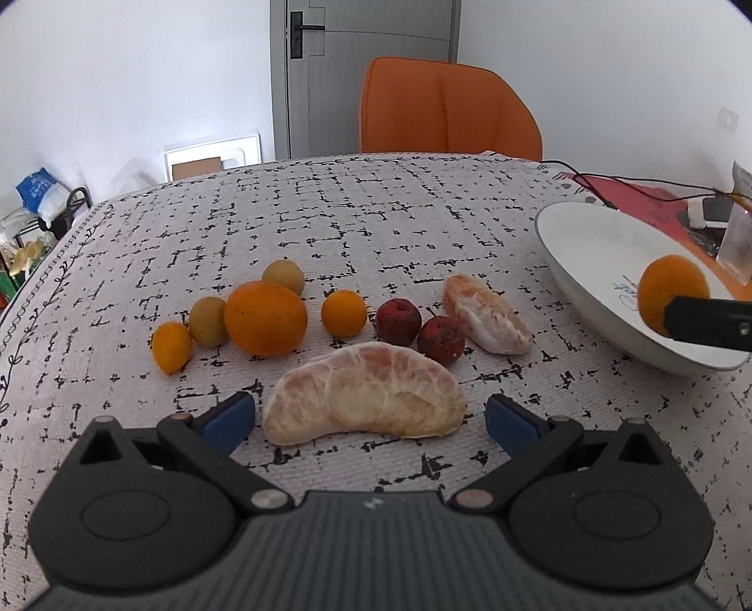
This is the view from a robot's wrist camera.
How wide should I open the fingers to get around the peeled pomelo segment at (372, 387)? Measure in meters. Leave out the unit.
0.039
How wide should I open the fingers to get around the small orange fruit at (343, 310)? Measure in meters. Leave out the unit.
0.024
Can u tell how long the peeled pomelo segment at (372, 387) is
Measure in meters. Leave out the unit.
0.082
What's farther from the viewpoint: the plate or the large orange at (264, 317)?
plate
distance from the peeled pomelo segment at (372, 387) to the plate at (599, 251)? Measure in meters. Leave out the unit.
0.244
